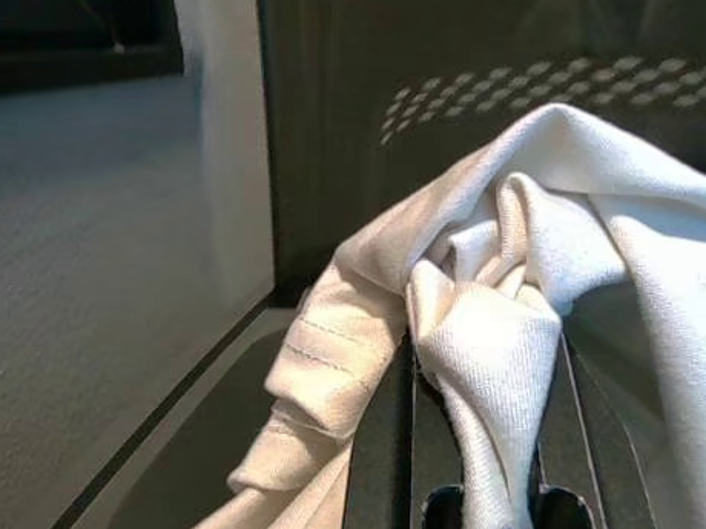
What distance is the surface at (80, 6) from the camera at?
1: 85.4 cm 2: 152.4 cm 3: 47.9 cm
3
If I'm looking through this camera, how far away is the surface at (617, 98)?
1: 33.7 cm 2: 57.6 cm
1
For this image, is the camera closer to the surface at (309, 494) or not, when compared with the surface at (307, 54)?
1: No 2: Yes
2
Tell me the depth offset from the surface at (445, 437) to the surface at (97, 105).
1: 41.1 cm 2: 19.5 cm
1
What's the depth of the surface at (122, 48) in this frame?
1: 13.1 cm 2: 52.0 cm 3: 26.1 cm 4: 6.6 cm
2
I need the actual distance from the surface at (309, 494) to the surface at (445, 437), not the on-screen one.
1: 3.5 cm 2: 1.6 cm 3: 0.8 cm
1
